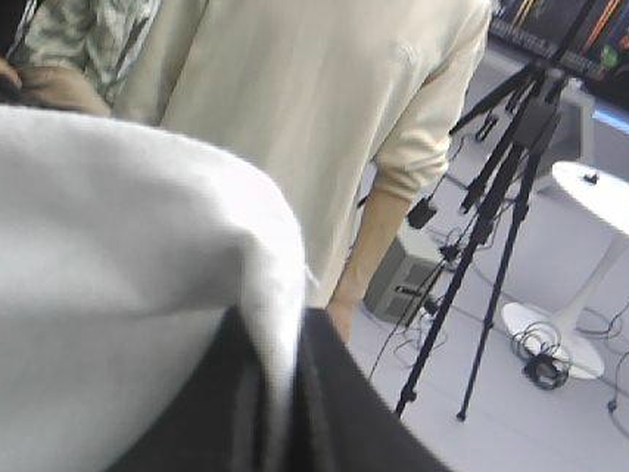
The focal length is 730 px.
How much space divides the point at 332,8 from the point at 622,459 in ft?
7.877

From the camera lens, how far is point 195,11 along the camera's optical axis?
0.886 metres

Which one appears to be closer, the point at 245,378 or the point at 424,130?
the point at 245,378

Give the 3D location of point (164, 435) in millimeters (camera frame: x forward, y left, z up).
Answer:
(82, 17, -22)

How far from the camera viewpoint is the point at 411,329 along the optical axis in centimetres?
283.5

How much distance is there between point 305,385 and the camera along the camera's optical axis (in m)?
0.094

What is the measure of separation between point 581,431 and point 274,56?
92.04 inches

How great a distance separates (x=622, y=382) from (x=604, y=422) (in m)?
0.365

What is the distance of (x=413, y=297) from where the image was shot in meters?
2.783

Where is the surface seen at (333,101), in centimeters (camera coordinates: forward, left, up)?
(89.7, -2.4, 16.8)

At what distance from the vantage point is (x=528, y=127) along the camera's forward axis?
6.057 ft

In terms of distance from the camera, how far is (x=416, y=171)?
1.009 m

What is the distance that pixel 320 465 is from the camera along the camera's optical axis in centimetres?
7.8

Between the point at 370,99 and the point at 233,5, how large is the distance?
0.205 m

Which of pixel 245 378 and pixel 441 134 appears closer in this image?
pixel 245 378

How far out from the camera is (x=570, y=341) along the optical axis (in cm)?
326.1

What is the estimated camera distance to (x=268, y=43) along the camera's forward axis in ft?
2.830

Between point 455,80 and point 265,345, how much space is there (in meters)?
0.898

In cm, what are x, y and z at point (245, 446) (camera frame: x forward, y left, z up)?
(8.1, 0.8, -2.2)
